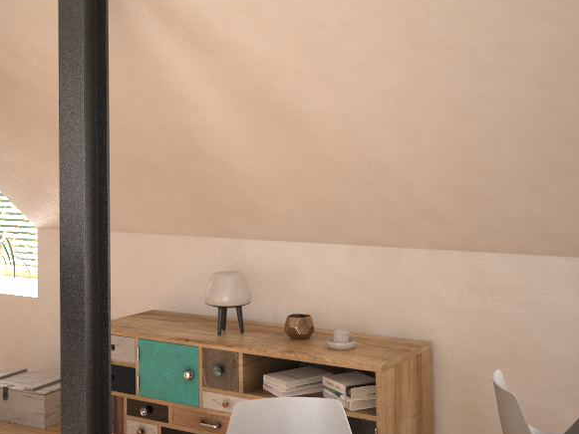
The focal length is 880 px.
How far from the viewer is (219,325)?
4582mm

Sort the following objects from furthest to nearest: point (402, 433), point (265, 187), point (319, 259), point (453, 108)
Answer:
point (319, 259) → point (265, 187) → point (402, 433) → point (453, 108)

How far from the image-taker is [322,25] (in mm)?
3304

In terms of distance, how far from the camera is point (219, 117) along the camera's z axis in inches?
160

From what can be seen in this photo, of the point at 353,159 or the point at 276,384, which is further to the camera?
the point at 276,384

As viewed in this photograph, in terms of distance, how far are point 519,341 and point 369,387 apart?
746 mm

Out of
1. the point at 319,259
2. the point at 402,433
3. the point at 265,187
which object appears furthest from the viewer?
the point at 319,259

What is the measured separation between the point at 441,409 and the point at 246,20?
2.18m

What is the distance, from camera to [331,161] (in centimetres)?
405

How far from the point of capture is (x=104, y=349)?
3.44 m

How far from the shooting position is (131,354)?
15.4 feet

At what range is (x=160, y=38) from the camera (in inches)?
145

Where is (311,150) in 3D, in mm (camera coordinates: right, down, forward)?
(100, -304, 4034)

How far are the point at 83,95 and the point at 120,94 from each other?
929 mm

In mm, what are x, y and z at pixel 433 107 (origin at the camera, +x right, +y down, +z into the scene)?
(568, -437, 3495)

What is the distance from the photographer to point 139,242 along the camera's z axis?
5393mm

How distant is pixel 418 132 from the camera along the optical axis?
3666 millimetres

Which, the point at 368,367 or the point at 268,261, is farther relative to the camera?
the point at 268,261

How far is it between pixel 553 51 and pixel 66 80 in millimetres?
1775

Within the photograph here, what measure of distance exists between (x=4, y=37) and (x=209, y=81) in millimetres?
1062

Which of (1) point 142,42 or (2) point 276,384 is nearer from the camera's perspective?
(1) point 142,42

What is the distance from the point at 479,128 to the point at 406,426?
4.83ft

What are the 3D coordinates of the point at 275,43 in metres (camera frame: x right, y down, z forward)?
(-0.05, -0.69, 3.48)
